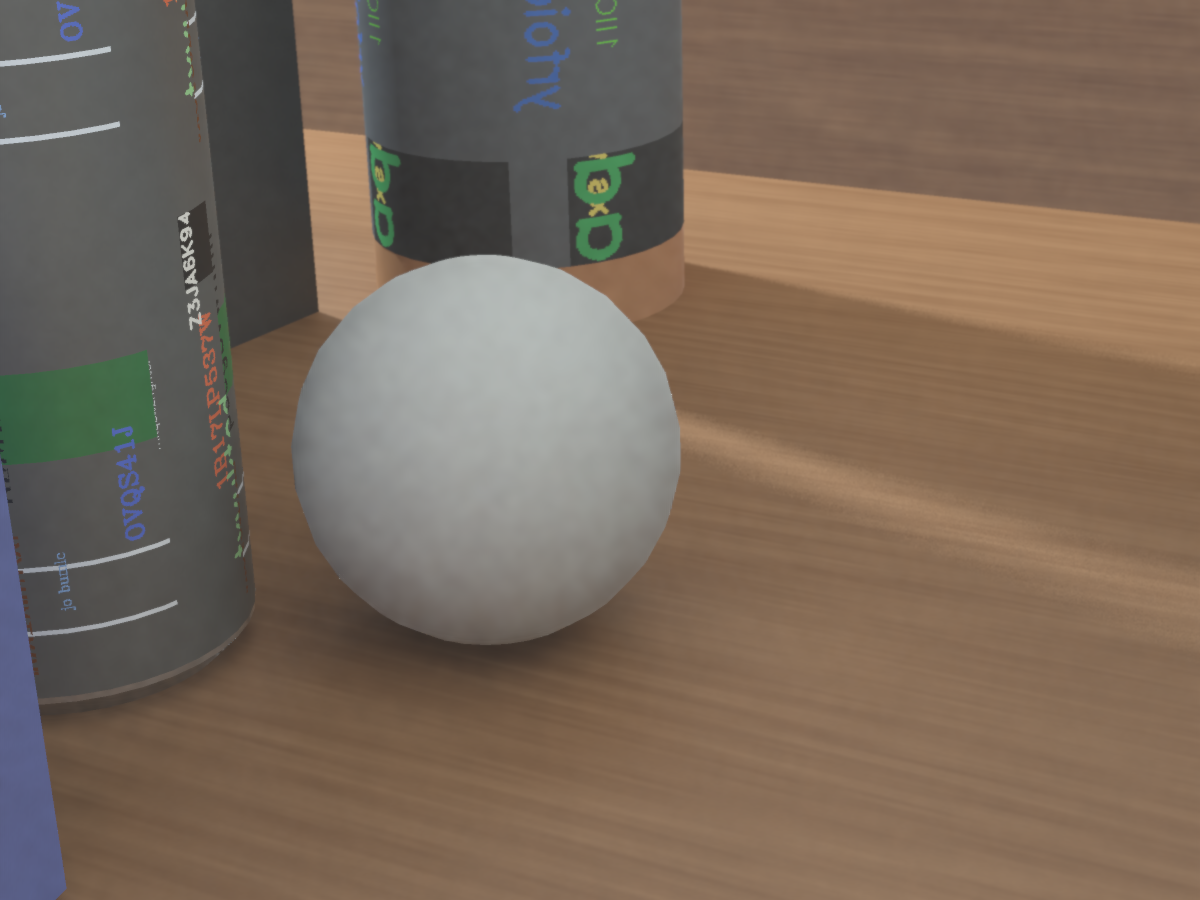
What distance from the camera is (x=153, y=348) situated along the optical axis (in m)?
0.27

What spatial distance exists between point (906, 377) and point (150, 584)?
0.17 m

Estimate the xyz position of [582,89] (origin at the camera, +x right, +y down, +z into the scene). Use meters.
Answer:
(-0.004, -0.073, 0.412)

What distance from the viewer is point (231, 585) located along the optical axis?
295 mm

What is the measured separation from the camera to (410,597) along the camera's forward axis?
0.923 feet

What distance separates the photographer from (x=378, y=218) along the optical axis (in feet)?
1.45

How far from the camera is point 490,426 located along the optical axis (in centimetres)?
27.0

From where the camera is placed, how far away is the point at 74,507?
0.892ft

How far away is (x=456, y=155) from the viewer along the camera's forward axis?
41.7 cm

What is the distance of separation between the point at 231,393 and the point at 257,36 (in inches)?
5.79

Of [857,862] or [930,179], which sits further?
[930,179]

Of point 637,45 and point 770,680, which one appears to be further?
point 637,45

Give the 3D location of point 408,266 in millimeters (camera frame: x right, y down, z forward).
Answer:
(-41, -39, 435)

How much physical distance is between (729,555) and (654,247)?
124 millimetres

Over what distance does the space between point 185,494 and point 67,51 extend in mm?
64

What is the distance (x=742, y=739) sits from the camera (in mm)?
275

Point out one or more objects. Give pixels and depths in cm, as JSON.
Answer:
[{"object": "ball", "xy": [486, 450], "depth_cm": 27.0}]

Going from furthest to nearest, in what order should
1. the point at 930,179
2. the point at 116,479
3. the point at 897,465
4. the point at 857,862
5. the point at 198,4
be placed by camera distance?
the point at 930,179 → the point at 198,4 → the point at 897,465 → the point at 116,479 → the point at 857,862
